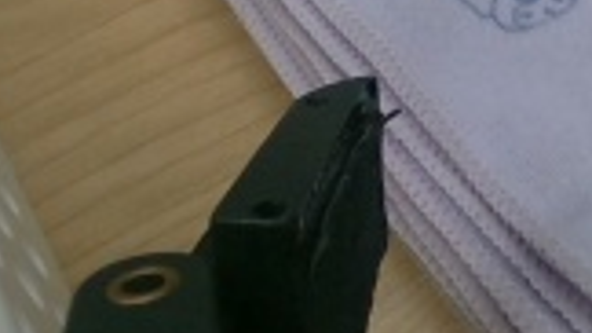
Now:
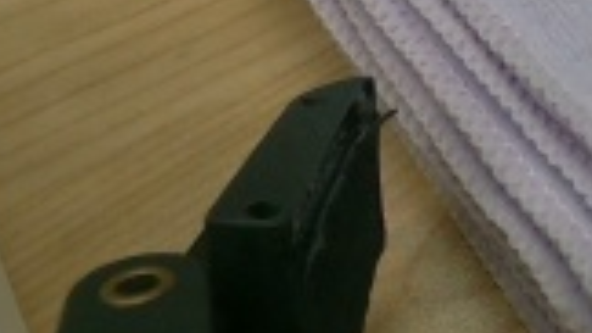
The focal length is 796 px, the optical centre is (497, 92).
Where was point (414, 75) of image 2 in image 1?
[443, 240]
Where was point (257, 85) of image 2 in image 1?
hidden
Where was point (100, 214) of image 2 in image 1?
out of view
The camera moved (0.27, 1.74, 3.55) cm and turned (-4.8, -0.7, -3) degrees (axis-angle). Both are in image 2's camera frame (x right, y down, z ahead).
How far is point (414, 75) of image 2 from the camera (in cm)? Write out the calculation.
In image 1: (443, 240)
Lens distortion: small
With the camera's turn undone = (443, 240) rotated by (4.8, 0.7, 3) degrees = (447, 169)
Disparity in y = 169 − 75 = 94 px
Pixels from centre = 169 − 92 = 77 px
Depth = (focal length × move down − pixels from centre × move ahead) / disparity = (796 × 1.74 − 77 × 3.55) / 94 = (1385.04 − 273.35) / 94 = 1111.69 / 94 = 11.8 cm
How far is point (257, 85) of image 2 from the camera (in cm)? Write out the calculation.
In image 1: hidden, so can't triangulate
Depth by eye ≈ 14.0 cm
